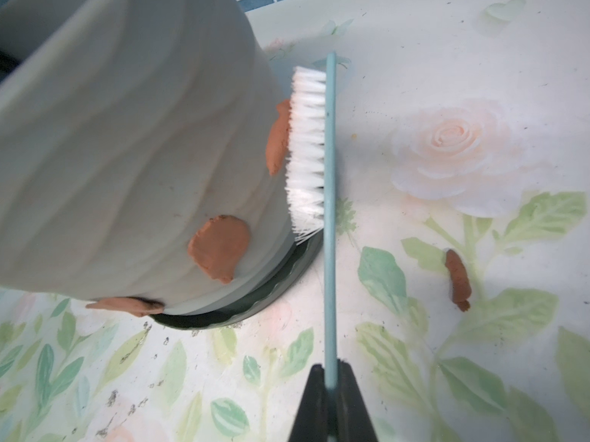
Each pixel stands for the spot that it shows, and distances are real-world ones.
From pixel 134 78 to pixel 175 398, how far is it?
0.723 feet

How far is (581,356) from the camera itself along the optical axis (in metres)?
0.122

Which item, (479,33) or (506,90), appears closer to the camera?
(506,90)

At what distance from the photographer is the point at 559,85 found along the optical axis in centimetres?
18.7

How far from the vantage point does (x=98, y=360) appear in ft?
0.885

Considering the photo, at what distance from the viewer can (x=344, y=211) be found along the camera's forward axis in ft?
0.726

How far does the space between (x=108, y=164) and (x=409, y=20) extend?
1.129 feet

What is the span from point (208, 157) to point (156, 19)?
0.050m

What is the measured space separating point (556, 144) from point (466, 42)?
0.138 m

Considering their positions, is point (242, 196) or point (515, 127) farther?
point (515, 127)

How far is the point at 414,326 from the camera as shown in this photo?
163mm

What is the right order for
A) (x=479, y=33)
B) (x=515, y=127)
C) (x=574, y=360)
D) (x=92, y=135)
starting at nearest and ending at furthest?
1. (x=92, y=135)
2. (x=574, y=360)
3. (x=515, y=127)
4. (x=479, y=33)

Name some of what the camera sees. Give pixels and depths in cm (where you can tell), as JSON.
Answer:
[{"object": "teal brush", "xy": [329, 227]}, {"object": "pot wall", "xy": [113, 148], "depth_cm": 10.2}, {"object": "loose mud flake", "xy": [458, 280], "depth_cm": 15.7}]

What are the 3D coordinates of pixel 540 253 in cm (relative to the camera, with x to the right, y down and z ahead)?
(15.8, 2.0, 14.8)

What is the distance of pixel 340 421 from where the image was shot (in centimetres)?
6.4

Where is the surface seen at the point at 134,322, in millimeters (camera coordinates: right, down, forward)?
(-157, 94, 271)

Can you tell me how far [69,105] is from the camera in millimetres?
89

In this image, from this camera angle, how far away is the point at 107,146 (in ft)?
0.330
